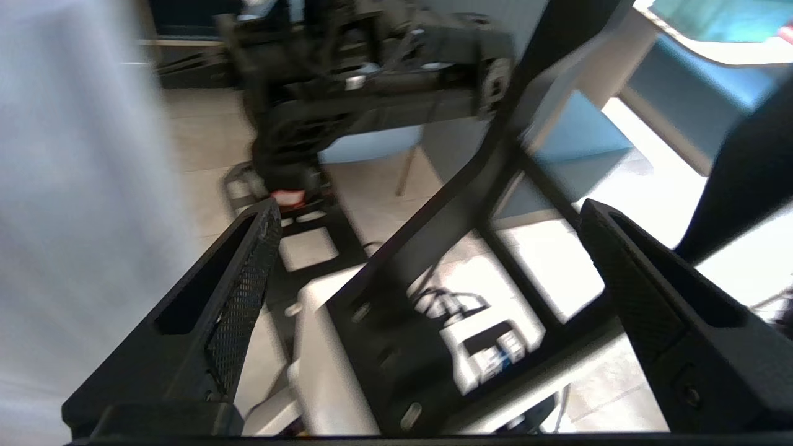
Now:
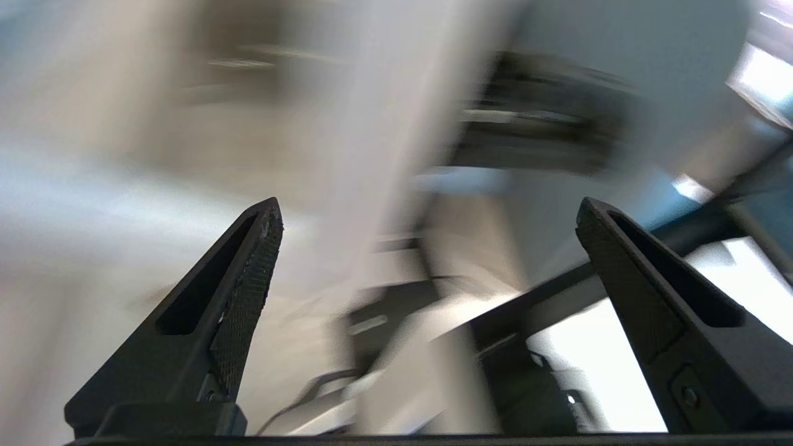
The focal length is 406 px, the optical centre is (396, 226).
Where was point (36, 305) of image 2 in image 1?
out of view
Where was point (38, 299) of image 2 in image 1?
out of view
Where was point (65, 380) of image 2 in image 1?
out of view
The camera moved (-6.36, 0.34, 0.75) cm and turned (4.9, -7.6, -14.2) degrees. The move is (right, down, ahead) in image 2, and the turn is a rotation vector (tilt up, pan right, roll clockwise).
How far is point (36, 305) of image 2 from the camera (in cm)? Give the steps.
Same point in image 1: out of view, so can't triangulate
Depth: about 30.8 cm
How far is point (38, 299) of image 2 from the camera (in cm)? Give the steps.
Same point in image 1: out of view, so can't triangulate
Depth: about 31.1 cm
